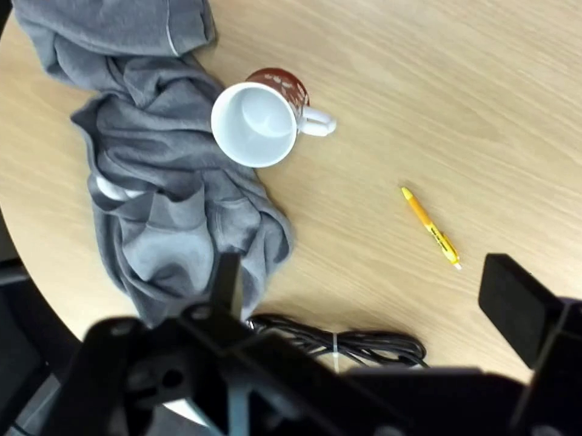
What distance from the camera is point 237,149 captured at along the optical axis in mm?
497

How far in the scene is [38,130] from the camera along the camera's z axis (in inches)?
25.42

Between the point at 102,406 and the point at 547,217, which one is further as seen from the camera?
the point at 547,217

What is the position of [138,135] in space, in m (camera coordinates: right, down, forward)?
(-0.184, -0.100, 0.531)

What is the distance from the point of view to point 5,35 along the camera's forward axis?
0.583 metres

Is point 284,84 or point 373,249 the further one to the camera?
point 373,249

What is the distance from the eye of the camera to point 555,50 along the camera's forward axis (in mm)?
467

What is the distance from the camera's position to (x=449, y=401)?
0.290 feet

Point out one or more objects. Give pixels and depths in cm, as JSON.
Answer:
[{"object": "cup", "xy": [260, 120], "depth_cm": 51.6}, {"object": "pen", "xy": [430, 227], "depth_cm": 57.4}, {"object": "table", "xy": [491, 120], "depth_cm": 51.0}]

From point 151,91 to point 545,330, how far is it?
480 millimetres

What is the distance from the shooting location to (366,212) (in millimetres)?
590

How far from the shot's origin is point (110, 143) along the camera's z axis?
0.533 metres

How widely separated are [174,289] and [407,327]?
35.0 cm

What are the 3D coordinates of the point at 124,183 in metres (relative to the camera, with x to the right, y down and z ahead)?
(-0.205, -0.042, 0.540)

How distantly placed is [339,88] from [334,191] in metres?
0.131

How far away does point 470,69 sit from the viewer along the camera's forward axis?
0.490 metres

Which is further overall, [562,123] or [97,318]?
[97,318]

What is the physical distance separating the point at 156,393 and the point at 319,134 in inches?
15.03
